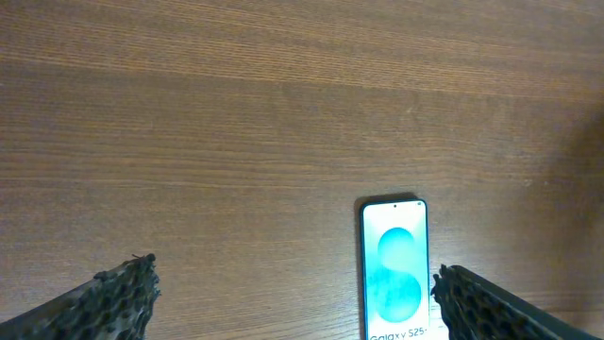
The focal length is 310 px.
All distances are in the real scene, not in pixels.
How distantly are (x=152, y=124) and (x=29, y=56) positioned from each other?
109 mm

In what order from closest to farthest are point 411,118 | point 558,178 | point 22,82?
point 22,82 < point 411,118 < point 558,178

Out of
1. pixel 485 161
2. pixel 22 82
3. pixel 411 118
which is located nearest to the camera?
pixel 22 82

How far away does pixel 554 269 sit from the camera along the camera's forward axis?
0.39m

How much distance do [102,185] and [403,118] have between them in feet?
0.99

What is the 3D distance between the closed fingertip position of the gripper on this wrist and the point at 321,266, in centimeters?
23.0

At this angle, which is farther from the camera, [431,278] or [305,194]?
[431,278]

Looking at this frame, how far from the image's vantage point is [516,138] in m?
0.37

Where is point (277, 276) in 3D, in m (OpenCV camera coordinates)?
(-0.025, 0.105, 0.305)

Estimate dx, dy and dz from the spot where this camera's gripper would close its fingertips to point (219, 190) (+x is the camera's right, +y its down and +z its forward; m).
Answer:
(-0.078, -0.015, 0.195)

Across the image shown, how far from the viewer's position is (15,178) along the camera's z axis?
252 millimetres

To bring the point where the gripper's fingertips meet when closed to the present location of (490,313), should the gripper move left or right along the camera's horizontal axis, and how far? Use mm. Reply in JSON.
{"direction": "right", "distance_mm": 48}

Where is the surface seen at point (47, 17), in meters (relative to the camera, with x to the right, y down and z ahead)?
(-0.215, -0.129, 0.256)

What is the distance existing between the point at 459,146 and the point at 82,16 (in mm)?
394

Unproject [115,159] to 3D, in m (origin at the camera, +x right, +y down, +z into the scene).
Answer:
(-0.166, -0.010, 0.269)

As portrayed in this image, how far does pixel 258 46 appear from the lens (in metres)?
0.30

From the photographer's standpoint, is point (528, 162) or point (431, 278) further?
point (528, 162)

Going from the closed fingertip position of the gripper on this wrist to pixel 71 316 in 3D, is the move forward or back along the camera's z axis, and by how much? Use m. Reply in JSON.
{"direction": "back", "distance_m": 0.034}

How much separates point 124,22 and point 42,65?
0.248 feet

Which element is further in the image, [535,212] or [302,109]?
[535,212]

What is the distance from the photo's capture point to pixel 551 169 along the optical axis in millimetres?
383

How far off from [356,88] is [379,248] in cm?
16.9

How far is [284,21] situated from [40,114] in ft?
0.76

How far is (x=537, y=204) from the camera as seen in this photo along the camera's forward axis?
1.241 feet

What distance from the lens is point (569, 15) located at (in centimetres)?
38.5

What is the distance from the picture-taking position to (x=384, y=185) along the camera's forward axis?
0.33 metres

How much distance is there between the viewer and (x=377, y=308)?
0.32m
